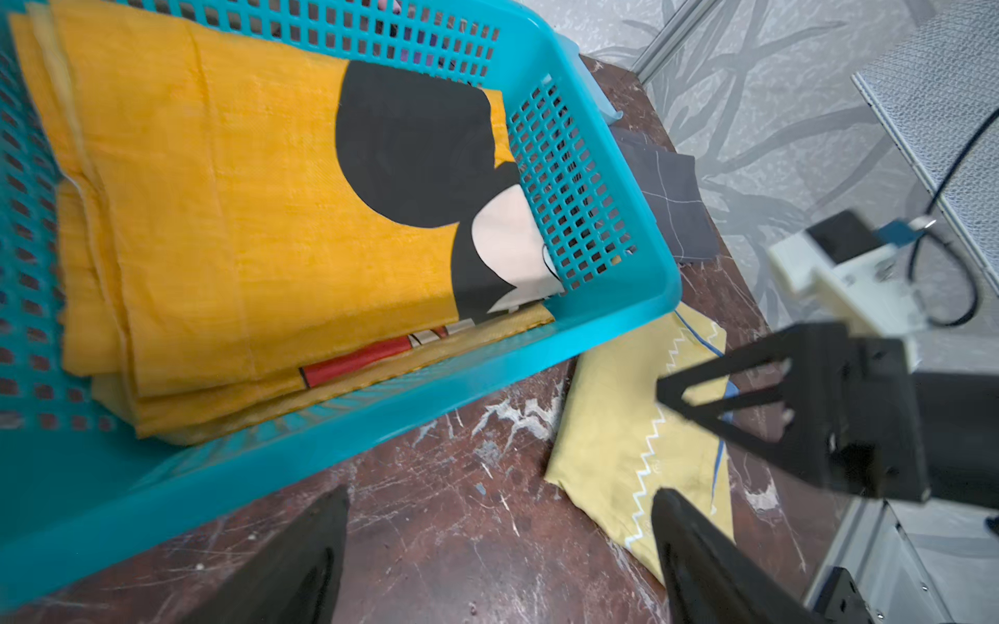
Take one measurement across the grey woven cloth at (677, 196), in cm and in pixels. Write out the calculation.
Physical span ~ 19.1 cm
Edge pixels: (649, 139), (709, 260)
Apparent span = sqrt((709 - 649)**2 + (260 - 139)**2) = 135 px
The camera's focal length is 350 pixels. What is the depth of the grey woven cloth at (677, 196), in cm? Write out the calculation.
Distance = focal length * physical span / apparent span = 350 * 19.1 / 135 = 49.5 cm
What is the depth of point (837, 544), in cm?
41.7
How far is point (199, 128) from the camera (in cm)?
18.7
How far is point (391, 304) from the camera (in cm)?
23.1
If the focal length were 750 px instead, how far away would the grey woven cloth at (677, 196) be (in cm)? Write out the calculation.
Distance = focal length * physical span / apparent span = 750 * 19.1 / 135 = 106.1 cm
